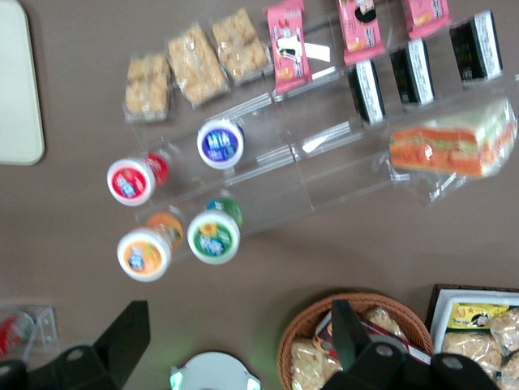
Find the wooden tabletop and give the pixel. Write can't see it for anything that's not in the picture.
can't see it
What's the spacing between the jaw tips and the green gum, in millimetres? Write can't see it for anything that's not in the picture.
190 millimetres
